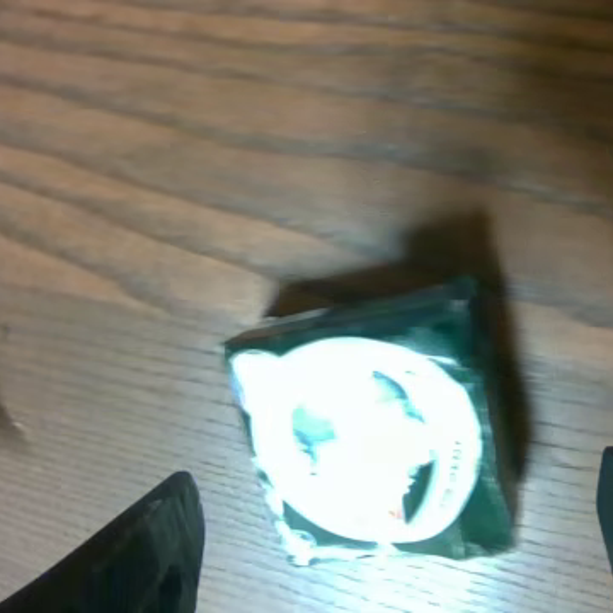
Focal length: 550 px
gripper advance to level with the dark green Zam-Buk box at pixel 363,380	3.6 cm
